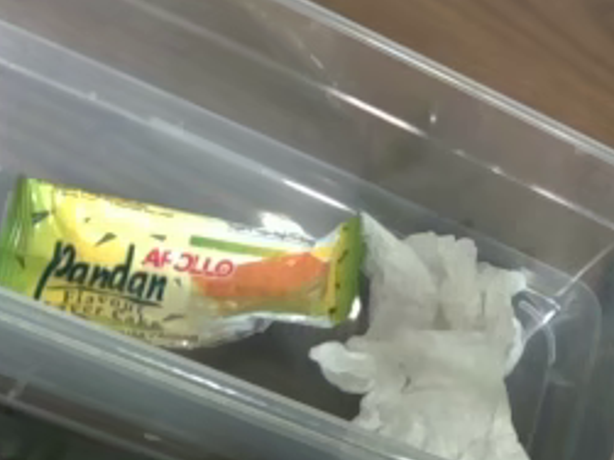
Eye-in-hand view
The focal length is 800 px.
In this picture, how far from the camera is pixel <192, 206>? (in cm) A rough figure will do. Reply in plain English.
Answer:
The z-distance from the camera to pixel <192, 206> is 35 centimeters.
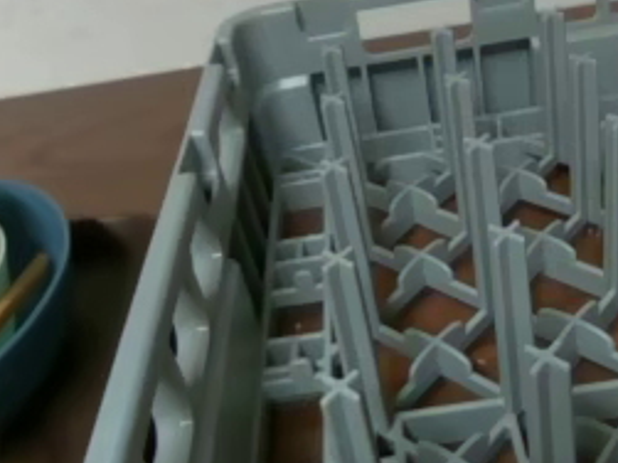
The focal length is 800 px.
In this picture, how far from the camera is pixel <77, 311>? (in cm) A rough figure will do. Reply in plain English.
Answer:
The z-distance from the camera to pixel <77, 311> is 41 centimeters.
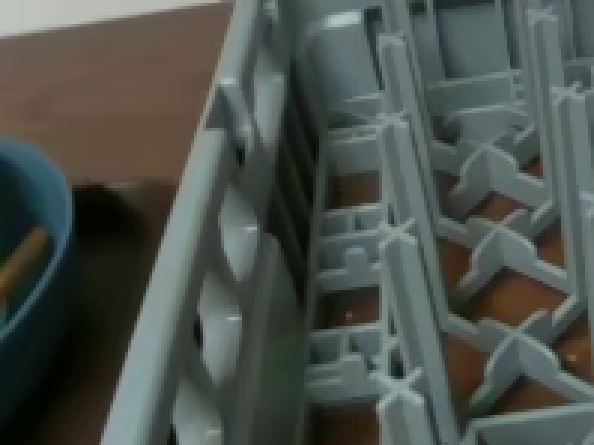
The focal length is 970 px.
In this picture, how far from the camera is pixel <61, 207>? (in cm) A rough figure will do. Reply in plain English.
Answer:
The z-distance from the camera to pixel <61, 207> is 38 centimeters.
